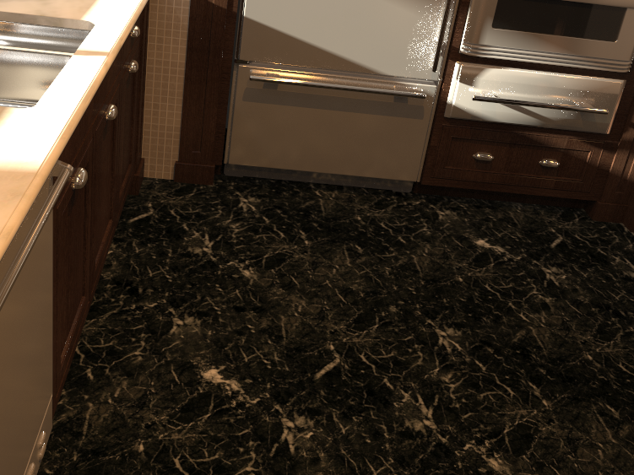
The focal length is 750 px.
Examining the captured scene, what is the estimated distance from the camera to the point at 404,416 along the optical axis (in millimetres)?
2311

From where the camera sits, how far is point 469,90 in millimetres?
3227

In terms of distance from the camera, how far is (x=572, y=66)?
3.20 meters

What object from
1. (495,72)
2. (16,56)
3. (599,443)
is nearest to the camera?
(16,56)

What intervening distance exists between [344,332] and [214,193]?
103cm

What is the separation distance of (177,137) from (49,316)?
1.64 meters

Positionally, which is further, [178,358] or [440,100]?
[440,100]

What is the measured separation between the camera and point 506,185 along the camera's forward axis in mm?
3519

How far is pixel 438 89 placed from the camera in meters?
3.26

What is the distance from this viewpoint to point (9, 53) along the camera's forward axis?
6.69 ft

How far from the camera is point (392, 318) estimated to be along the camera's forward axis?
2717mm

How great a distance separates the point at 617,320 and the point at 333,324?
111 centimetres

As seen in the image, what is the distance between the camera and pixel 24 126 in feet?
5.04

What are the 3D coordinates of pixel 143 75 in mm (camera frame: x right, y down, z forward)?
(-723, -673, 3032)

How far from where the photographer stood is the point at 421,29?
3092 mm

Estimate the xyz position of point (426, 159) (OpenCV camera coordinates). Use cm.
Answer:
(50, -36, 342)

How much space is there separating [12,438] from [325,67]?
2.07 meters

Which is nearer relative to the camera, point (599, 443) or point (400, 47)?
point (599, 443)

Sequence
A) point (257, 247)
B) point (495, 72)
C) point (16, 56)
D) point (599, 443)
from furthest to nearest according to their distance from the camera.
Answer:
point (495, 72) → point (257, 247) → point (599, 443) → point (16, 56)

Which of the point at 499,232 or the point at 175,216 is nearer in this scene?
the point at 175,216

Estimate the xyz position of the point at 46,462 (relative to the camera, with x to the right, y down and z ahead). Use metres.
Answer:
(-0.69, 0.57, 1.97)

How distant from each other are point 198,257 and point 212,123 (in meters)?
0.69

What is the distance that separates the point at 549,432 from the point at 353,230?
1.18 m
